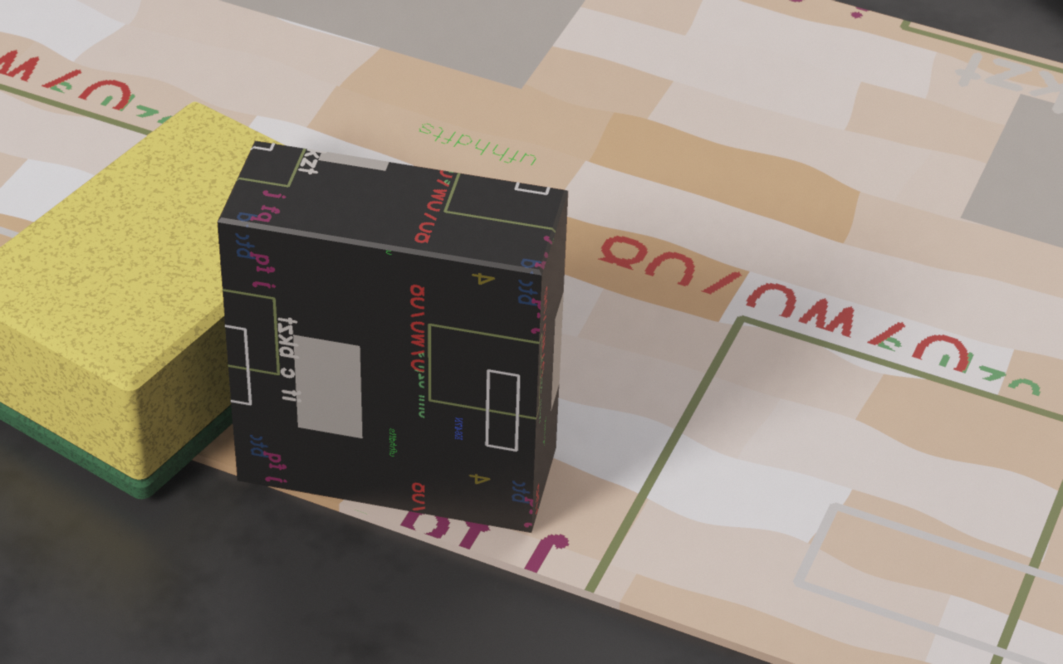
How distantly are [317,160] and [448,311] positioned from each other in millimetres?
47

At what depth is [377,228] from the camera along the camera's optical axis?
56.2 centimetres

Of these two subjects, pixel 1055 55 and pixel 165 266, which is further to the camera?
pixel 1055 55

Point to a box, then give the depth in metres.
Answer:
[394, 333], 0.575 metres

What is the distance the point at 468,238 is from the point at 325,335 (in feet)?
0.14

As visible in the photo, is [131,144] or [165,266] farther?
[131,144]

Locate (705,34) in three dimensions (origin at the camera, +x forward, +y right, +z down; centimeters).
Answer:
(75.8, 5.2, -8.9)

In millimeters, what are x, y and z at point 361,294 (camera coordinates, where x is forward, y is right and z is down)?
(569, -38, -8)

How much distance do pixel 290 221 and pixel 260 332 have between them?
3.4cm

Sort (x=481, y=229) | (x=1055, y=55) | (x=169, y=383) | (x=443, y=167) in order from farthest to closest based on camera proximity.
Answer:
(x=1055, y=55) > (x=443, y=167) > (x=169, y=383) > (x=481, y=229)

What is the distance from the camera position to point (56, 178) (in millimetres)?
702

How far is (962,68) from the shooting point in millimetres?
749

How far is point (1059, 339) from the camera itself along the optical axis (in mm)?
666

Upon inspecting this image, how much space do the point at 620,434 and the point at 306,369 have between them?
0.09 metres

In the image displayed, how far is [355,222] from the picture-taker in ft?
1.85

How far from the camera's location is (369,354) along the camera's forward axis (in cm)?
58.1

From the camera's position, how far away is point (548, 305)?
572mm

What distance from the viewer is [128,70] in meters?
0.74
